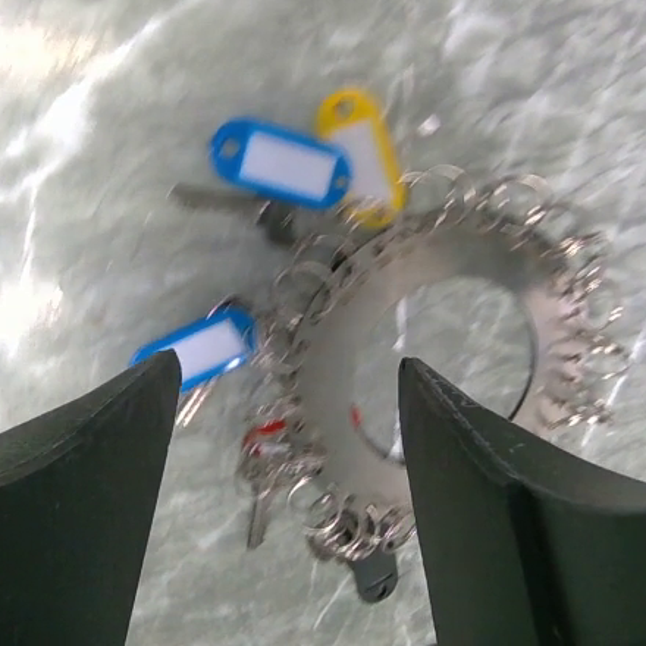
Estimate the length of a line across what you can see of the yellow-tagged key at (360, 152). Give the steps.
Actual span ≈ 5.1 cm
Edge pixels: (338, 91), (386, 225)
Apparent span = √((386 - 338)² + (225 - 91)²) = 142 px
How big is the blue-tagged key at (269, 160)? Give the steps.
Actual span ≈ 5.0 cm
Edge pixels: (212, 141), (349, 187)
Apparent span = √((349 - 212)² + (187 - 141)²) = 145 px
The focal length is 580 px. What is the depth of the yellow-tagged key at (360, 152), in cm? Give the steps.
Distance from the camera = focal length · actual span / apparent span = 580 · 5.1 / 142 = 20.8 cm
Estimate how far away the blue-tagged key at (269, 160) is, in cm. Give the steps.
Distance from the camera = focal length · actual span / apparent span = 580 · 5.0 / 145 = 20.0 cm
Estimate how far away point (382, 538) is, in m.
0.258
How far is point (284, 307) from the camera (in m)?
0.214
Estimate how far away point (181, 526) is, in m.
0.232
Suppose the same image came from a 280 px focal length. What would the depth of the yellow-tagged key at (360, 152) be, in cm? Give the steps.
Distance from the camera = focal length · actual span / apparent span = 280 · 5.1 / 142 = 10.1 cm
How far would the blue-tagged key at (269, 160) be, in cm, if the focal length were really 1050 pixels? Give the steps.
Distance from the camera = focal length · actual span / apparent span = 1050 · 5.0 / 145 = 36.2 cm
